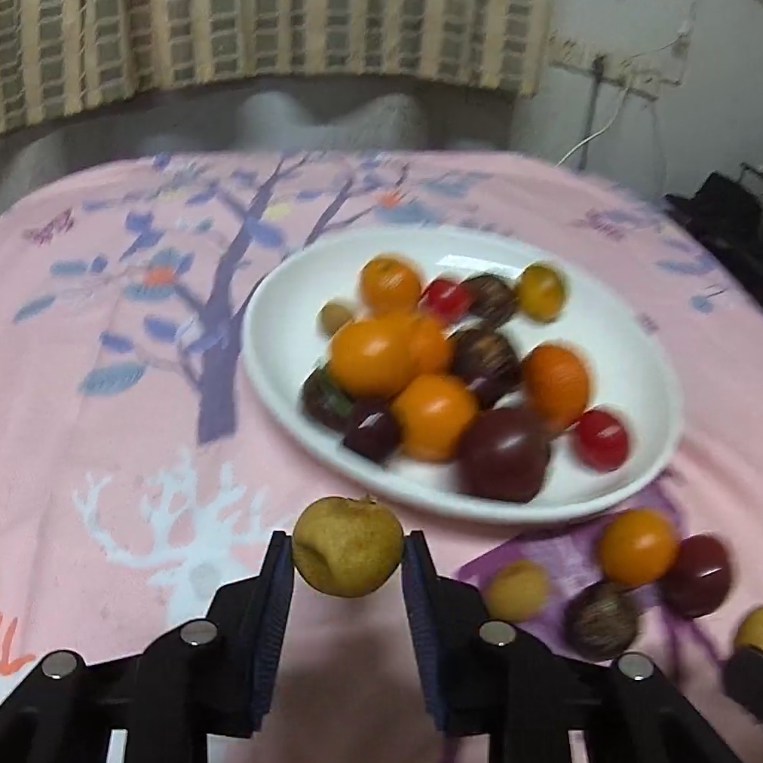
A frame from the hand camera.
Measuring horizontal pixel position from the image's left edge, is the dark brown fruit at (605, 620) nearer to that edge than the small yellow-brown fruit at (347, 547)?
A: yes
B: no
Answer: B
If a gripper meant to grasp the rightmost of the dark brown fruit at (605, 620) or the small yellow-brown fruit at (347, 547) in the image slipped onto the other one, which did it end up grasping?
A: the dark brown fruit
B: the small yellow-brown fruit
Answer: B
